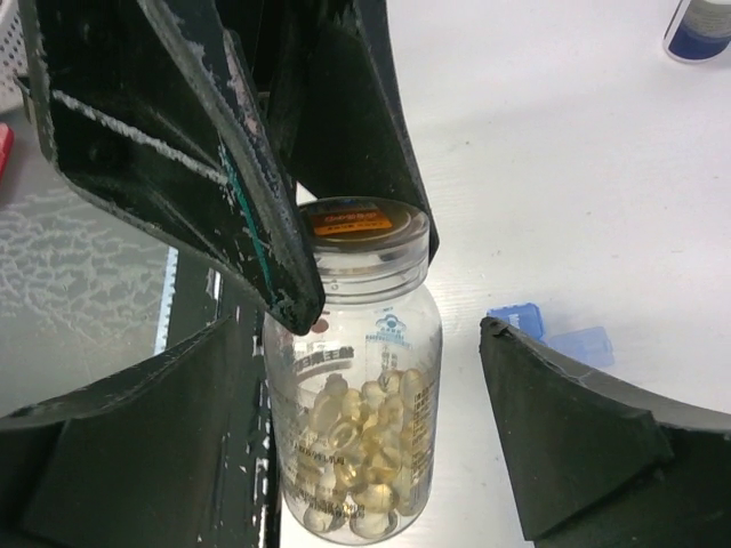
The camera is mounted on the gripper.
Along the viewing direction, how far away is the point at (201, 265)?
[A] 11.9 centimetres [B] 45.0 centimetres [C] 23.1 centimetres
B
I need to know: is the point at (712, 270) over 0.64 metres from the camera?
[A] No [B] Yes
A
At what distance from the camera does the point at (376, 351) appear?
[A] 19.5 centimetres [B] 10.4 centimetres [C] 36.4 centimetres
B
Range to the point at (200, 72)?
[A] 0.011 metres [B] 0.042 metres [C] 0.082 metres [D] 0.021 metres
C
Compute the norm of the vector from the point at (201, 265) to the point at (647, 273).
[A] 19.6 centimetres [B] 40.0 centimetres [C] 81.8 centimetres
B
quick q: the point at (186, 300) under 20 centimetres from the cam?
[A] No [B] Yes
A
